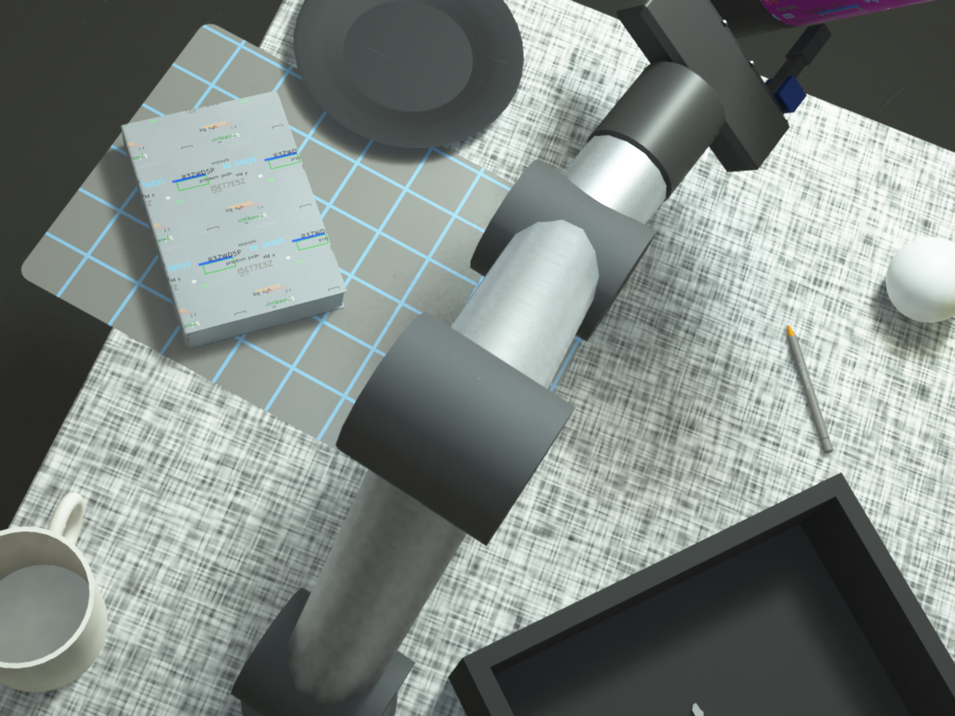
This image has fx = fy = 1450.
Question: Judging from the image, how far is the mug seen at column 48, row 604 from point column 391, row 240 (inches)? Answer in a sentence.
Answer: The distance from the mug seen at column 48, row 604 to point column 391, row 240 is 14.4 inches.

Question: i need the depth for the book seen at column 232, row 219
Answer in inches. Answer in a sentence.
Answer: The depth at the book seen at column 232, row 219 is 42.1 inches.

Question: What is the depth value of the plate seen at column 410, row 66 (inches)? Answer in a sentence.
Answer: From the viewpoint of this photo, the plate seen at column 410, row 66 is 46.1 inches away.

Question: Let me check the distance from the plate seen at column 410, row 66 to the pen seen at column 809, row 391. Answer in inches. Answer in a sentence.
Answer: The straight-line distance between the plate seen at column 410, row 66 and the pen seen at column 809, row 391 is 16.1 inches.

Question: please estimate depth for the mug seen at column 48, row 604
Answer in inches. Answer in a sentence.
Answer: From where the picture was taken, the mug seen at column 48, row 604 is about 38.3 inches away.

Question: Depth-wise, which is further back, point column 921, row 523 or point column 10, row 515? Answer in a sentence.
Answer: Between point column 921, row 523 and point column 10, row 515, the greater distance from the camera belongs to point column 10, row 515.

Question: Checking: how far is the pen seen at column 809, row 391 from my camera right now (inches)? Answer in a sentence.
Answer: Looking through the camera, the pen seen at column 809, row 391 is about 43.8 inches away.

